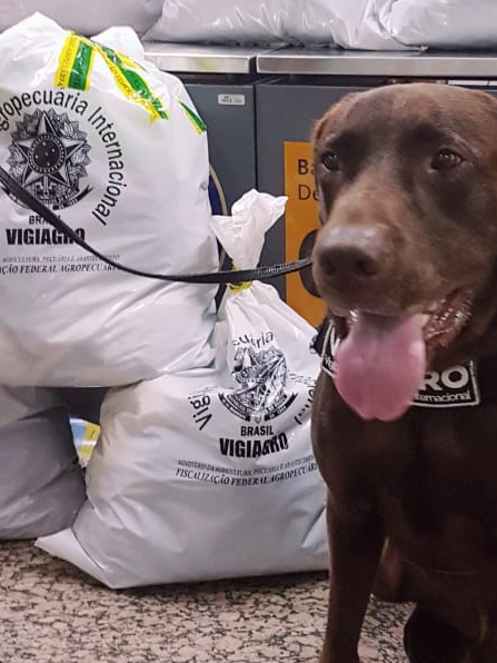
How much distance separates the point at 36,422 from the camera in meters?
1.80

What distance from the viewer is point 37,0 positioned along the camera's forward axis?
6.38 ft

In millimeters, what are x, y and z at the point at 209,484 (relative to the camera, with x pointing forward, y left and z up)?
(1539, 57, -226)

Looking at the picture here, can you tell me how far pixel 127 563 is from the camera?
1.59 metres

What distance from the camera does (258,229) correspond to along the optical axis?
1.52 m

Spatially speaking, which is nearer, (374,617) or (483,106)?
(483,106)

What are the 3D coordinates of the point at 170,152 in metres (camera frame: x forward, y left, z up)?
(1.59, 0.13, 0.29)

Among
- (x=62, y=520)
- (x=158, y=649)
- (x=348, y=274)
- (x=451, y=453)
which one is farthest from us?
(x=62, y=520)

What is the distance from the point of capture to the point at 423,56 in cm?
167

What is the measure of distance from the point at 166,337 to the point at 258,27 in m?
0.68

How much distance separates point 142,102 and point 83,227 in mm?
221

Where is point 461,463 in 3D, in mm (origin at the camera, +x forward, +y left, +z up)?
(1045, -224, -136)

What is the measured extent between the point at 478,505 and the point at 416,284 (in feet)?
0.94

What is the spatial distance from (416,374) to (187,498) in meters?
0.69

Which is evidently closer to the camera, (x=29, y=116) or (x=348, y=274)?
(x=348, y=274)

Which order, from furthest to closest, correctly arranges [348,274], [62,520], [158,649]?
1. [62,520]
2. [158,649]
3. [348,274]

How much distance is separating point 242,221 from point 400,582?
0.57m

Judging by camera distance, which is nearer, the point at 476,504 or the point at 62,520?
the point at 476,504

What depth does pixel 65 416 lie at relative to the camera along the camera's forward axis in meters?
1.91

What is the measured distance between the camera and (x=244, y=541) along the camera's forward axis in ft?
5.12

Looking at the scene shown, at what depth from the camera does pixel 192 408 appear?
1540 millimetres

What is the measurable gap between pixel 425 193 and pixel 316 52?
0.90 m

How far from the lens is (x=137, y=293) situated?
1591mm
